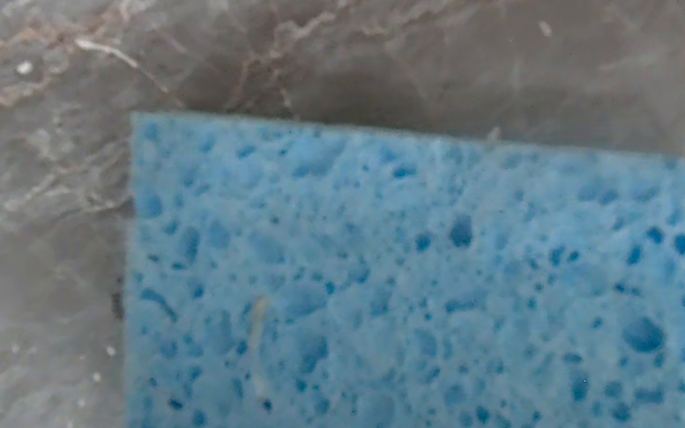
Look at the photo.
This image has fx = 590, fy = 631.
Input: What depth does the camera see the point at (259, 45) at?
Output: about 8.6 centimeters
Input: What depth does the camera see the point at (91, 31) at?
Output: about 8.7 centimeters
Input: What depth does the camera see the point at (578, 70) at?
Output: about 8.3 centimeters
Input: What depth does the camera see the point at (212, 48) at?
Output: about 8.6 centimeters
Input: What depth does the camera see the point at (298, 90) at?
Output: about 8.6 centimeters
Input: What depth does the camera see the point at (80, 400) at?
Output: about 9.5 centimeters
